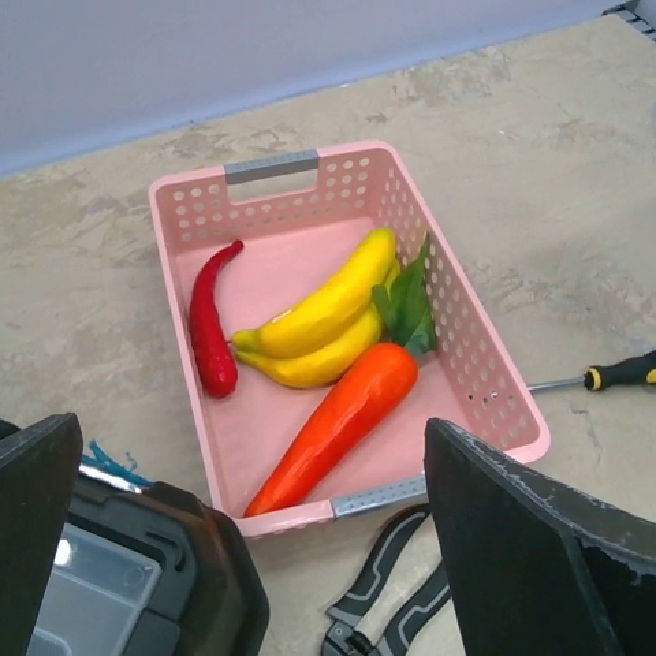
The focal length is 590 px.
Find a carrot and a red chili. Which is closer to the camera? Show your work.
Carrot: at (336, 425), depth: about 41.2 cm
Red chili: at (209, 334), depth: about 46.4 cm
Depths: 41.2 < 46.4
Answer: carrot
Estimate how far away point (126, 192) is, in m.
0.590
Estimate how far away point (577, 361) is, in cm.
48.6
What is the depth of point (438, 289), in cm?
46.1
